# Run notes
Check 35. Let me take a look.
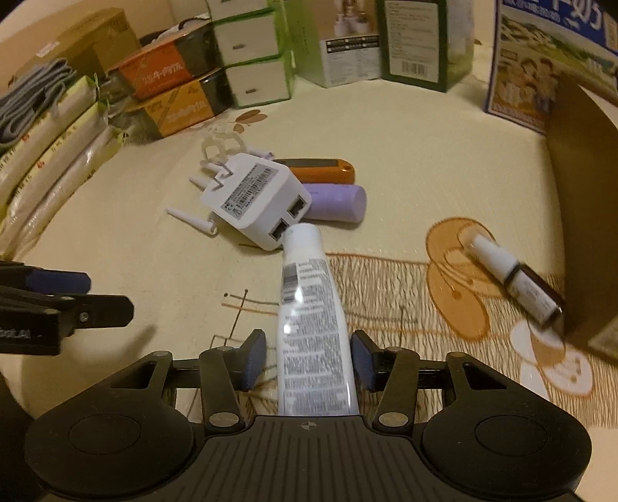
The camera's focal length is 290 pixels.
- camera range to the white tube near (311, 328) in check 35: 5 in.
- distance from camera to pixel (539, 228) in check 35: 8 in.
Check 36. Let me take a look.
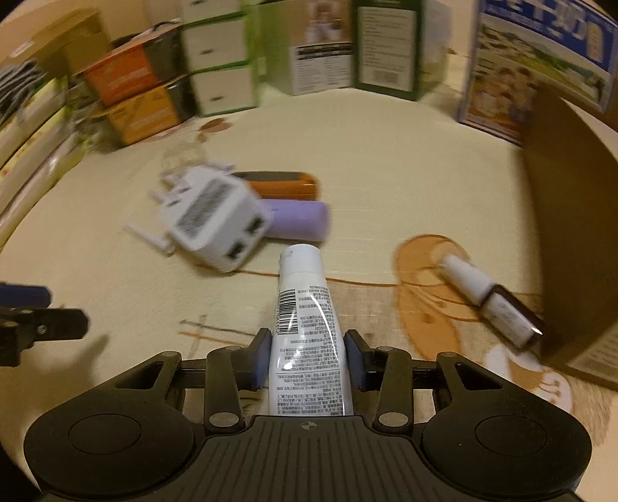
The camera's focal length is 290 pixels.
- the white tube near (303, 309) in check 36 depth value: 5 in.
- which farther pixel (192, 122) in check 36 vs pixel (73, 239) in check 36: Pixel (192, 122) in check 36.
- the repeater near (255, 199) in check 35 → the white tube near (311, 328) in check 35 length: 4 in.
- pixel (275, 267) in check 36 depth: 8 in.
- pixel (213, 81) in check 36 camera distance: 14 in.
